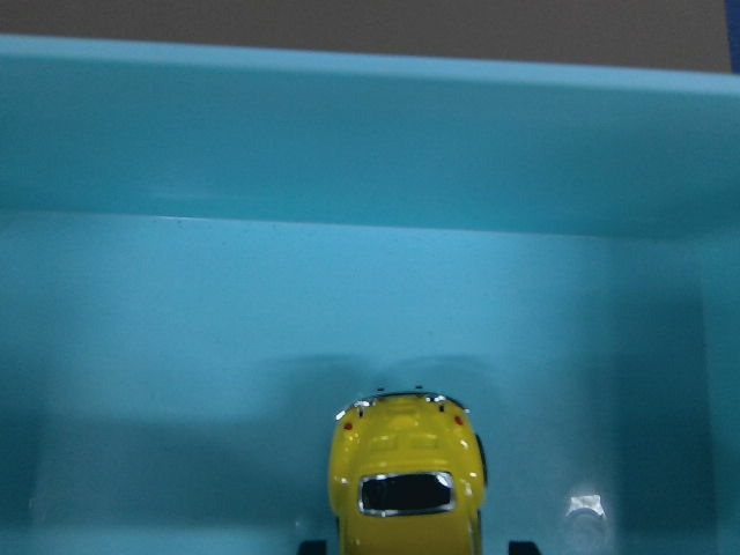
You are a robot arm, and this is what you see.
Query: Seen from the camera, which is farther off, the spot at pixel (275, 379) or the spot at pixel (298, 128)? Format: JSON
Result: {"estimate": "spot at pixel (275, 379)"}
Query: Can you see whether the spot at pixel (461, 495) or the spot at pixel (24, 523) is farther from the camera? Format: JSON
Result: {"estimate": "spot at pixel (24, 523)"}
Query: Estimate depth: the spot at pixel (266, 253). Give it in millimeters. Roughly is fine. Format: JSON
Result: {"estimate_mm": 206}
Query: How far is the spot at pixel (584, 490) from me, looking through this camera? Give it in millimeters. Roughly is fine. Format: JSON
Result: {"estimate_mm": 198}
